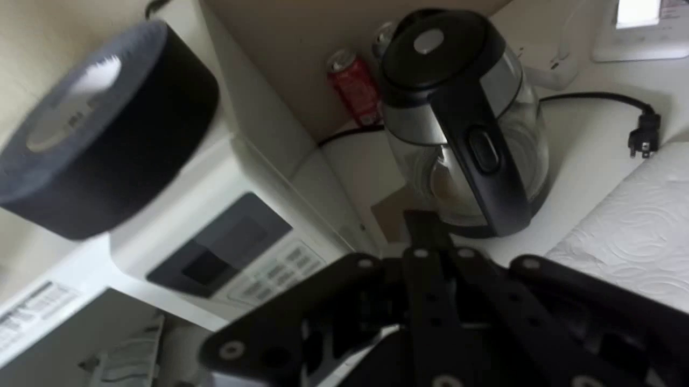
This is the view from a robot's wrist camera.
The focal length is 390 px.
Input: If you stood opposite the camera facing the lens, which side is the paper towel at (625, 245) on, left or right?
Output: left
Input: Would the recessed oval grip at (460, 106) be right of centre in a horizontally flipped copy of this image?
Output: no
Input: Going by the picture, should the paper towel at (625, 245) be shifted right or left to make it more off-centre?
Output: right
